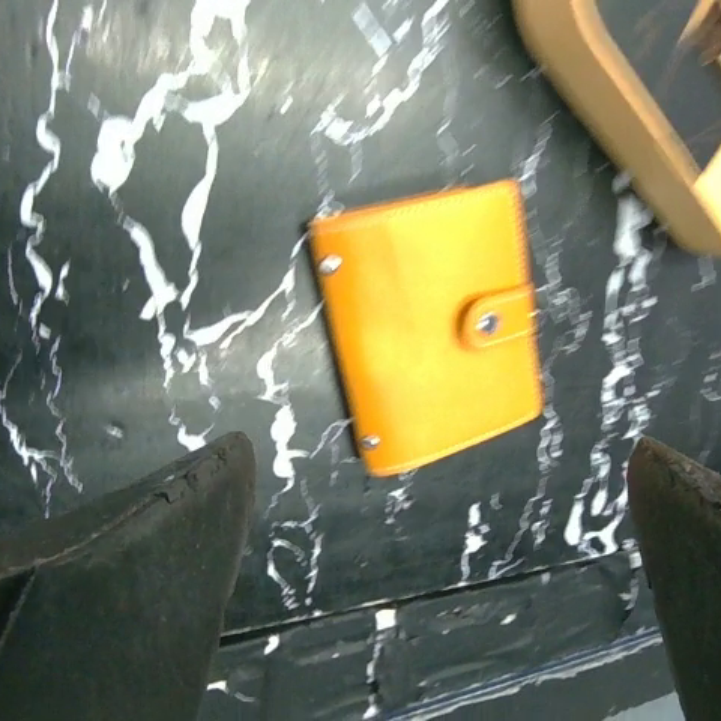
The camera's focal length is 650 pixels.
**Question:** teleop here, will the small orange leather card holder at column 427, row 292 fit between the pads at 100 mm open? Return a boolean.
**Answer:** true

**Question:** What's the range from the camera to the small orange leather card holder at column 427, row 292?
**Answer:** 9.7 in, roughly.

